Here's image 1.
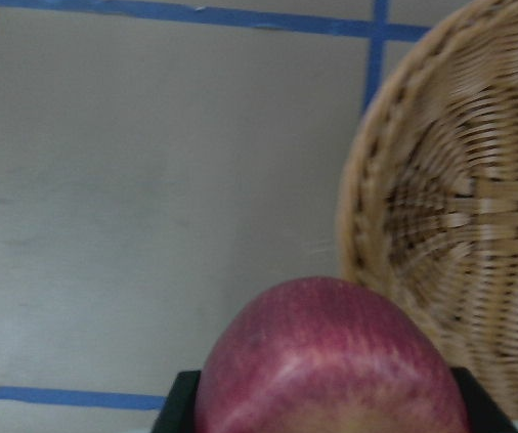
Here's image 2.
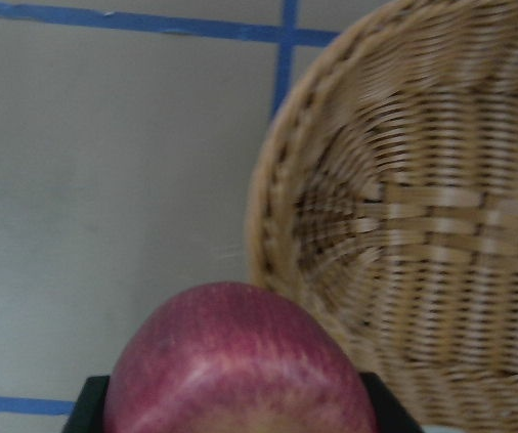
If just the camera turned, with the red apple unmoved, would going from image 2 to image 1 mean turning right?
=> No
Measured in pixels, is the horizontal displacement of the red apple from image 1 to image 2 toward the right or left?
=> Left
